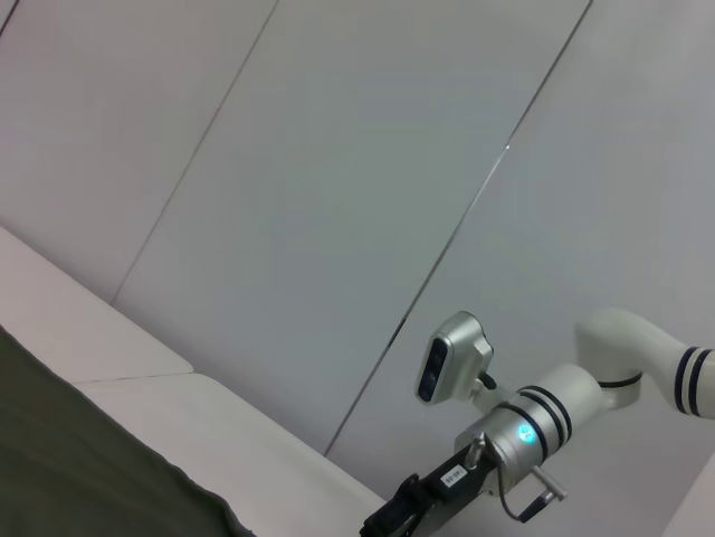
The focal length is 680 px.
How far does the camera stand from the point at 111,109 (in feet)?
3.216

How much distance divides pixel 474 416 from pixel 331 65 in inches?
19.27

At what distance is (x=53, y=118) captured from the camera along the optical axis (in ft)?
3.282

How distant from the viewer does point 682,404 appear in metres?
0.596

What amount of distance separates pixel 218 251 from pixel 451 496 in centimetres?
50.9

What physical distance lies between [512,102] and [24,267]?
66.4cm

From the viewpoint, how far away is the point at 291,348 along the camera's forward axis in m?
0.894

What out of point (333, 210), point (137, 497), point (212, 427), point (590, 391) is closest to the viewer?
point (137, 497)

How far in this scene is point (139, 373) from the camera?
0.777 m

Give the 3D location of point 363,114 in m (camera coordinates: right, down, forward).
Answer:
(0.017, -0.207, 0.892)

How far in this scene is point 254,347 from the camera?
907mm

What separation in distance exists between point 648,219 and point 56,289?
740 mm

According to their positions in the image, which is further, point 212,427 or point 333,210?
point 333,210

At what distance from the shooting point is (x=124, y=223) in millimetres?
967

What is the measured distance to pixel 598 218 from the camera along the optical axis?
0.809m

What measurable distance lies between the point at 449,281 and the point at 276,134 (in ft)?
1.006

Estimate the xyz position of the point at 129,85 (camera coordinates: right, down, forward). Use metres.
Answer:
(-0.315, -0.266, 0.976)

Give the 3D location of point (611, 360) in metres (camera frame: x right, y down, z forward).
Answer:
(0.245, 0.083, 0.645)

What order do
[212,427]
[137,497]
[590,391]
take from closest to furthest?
[137,497] → [590,391] → [212,427]

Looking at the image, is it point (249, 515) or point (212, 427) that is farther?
point (212, 427)

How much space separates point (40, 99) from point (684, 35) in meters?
0.866

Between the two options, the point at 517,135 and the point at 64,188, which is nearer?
the point at 517,135

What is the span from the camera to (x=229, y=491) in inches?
24.68
